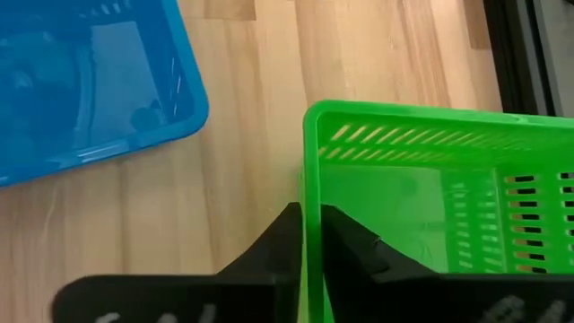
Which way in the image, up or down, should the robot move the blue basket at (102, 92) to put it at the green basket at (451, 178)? down
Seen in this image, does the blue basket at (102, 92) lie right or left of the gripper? left
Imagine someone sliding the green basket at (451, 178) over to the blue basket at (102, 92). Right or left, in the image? left
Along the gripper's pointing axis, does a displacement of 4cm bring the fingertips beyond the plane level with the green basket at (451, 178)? no
